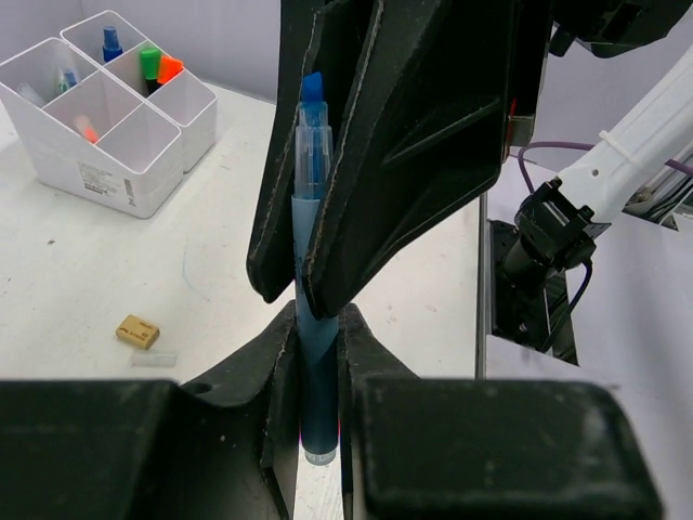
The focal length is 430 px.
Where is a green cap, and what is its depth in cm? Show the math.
Location: (149, 56)
Edges: (150, 48), (150, 79)
Apparent span = 79 − 48 = 31 px
True span ≈ 3.7 cm
Depth = focal length × true span ÷ apparent span = 430 × 3.7 ÷ 31 = 51.3 cm
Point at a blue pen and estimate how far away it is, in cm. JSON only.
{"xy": [314, 132], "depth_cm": 9.3}
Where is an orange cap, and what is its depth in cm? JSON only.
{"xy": [169, 67], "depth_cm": 54.0}
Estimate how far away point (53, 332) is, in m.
0.39
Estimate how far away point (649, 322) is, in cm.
58.2
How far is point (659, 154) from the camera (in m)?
0.39
